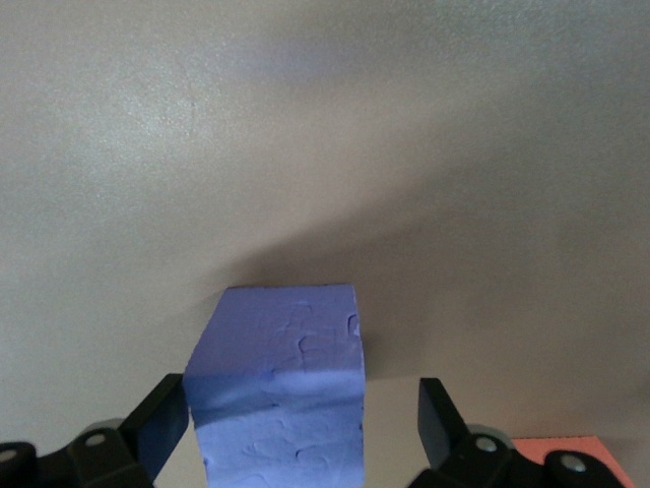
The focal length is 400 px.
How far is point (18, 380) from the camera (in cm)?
19.9
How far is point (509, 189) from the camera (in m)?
0.16
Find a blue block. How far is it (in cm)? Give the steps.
Pixel: (274, 380)
Edges: (184, 386), (364, 386)
Size in the image = 364 - 184 = 180 px
Real size ~ 5.8 cm
Depth = focal length * real size / size in the image = 400 * 5.8 / 180 = 12.9 cm
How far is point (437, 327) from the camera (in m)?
0.19
